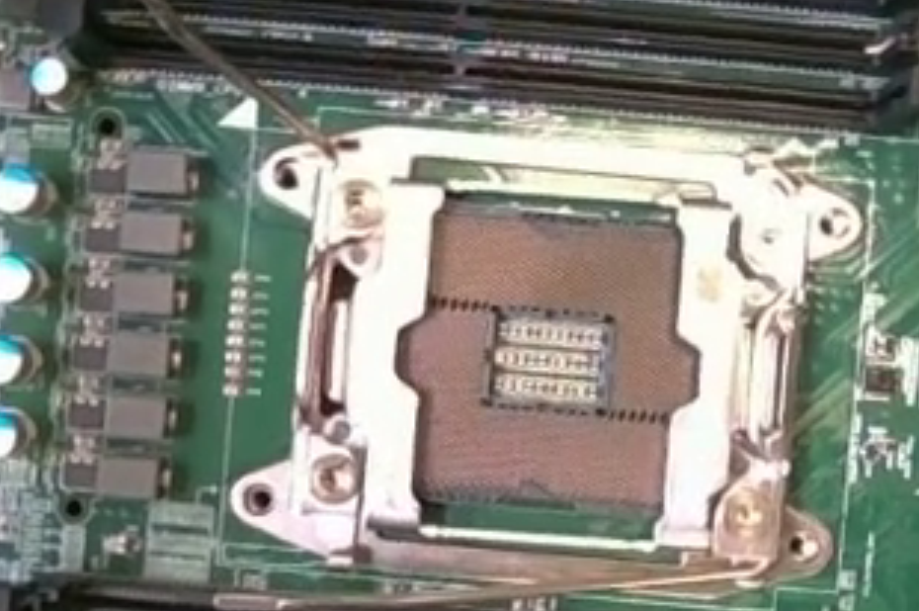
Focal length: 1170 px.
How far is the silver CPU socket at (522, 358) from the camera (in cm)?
19.9
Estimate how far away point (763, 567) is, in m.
0.199
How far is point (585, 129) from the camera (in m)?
0.203
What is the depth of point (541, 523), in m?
0.201
